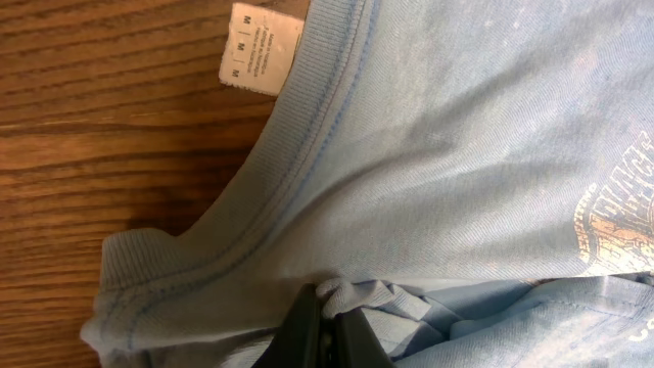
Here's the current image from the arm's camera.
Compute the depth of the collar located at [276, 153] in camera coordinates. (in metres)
0.116 metres
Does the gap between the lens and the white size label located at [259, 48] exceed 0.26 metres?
No
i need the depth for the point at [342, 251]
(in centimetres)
12.0 centimetres
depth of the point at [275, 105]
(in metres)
0.115 metres
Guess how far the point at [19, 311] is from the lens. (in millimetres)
124 millimetres
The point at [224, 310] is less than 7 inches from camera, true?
Yes
